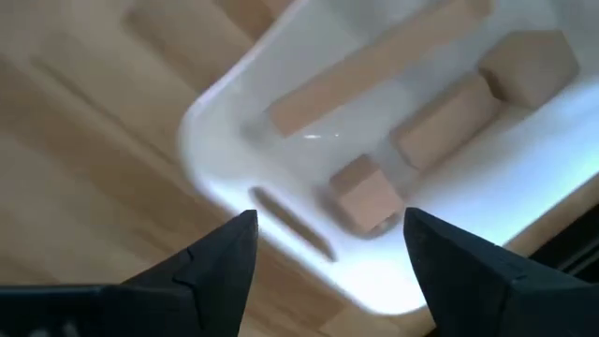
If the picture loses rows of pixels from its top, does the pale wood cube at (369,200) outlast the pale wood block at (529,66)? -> Yes.
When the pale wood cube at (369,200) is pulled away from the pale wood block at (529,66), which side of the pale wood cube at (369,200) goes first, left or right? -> Left.
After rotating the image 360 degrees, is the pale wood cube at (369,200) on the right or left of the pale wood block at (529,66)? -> Left.
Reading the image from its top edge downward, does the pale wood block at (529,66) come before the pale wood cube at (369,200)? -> Yes.
